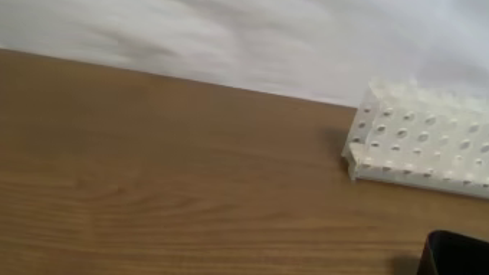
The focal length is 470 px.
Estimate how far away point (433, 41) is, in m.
0.599
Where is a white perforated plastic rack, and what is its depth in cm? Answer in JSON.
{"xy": [435, 140], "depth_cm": 46.3}
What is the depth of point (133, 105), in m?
0.546
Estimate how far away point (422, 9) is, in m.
0.581
